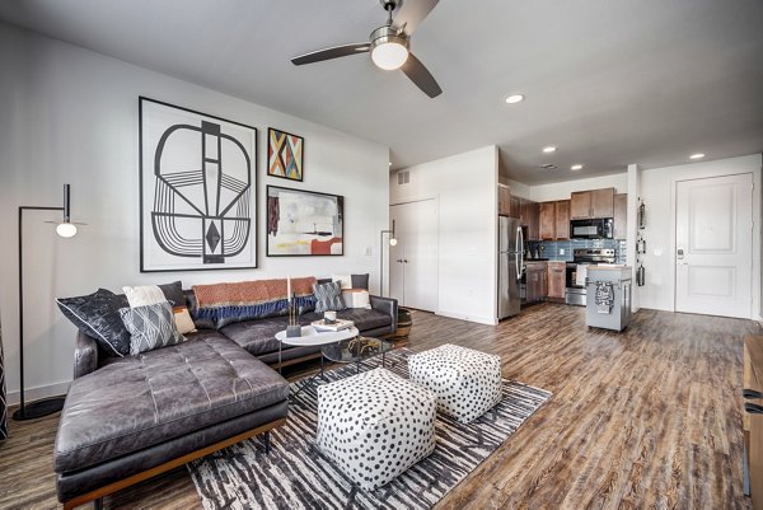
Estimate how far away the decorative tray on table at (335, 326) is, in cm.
265.2
